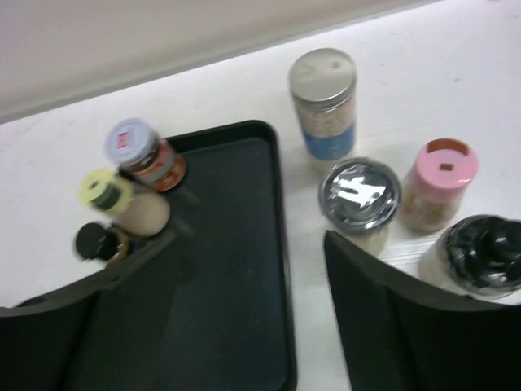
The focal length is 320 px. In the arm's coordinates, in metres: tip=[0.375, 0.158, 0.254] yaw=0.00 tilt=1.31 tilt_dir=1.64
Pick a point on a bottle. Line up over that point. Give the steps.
Bottle: pixel (136, 209)
Spot straight below the gripper: (317, 299)
Gap right in the picture ≈ -0.199 m
Gap up in the picture ≈ 0.106 m
Picture right, in the arm's axes = (cos(yaw), sin(yaw)) = (cos(0.00), sin(0.00)) = (1.000, 0.000)
Picture up, in the arm's axes = (-sin(yaw), cos(yaw)) = (0.000, 1.000)
Move = gap right · picture right + gap up · picture up = -0.199 · (1.000, 0.000) + 0.106 · (0.000, 1.000) = (-0.199, 0.106) m
Target = tip + move = (0.375, 0.158) + (-0.199, 0.106) = (0.176, 0.264) m
Length of the move = √((-0.199)² + 0.106²) = 0.225 m
Already lined up (within 0.02 m)? 0.225 ≥ 0.02, so no
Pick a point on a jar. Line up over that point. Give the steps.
Jar: pixel (361, 191)
Spot straight below the gripper: (317, 299)
Gap right in the picture ≈ 0.057 m
Gap up in the picture ≈ 0.062 m
Picture right, in the arm's axes = (cos(yaw), sin(yaw)) = (cos(0.00), sin(0.00)) = (1.000, 0.000)
Picture up, in the arm's axes = (-sin(yaw), cos(yaw)) = (0.000, 1.000)
Move = gap right · picture right + gap up · picture up = 0.057 · (1.000, 0.000) + 0.062 · (0.000, 1.000) = (0.057, 0.062) m
Target = tip + move = (0.375, 0.158) + (0.057, 0.062) = (0.432, 0.220) m
Length of the move = √(0.057² + 0.062²) = 0.084 m
Already lined up (within 0.02 m)? 0.084 ≥ 0.02, so no
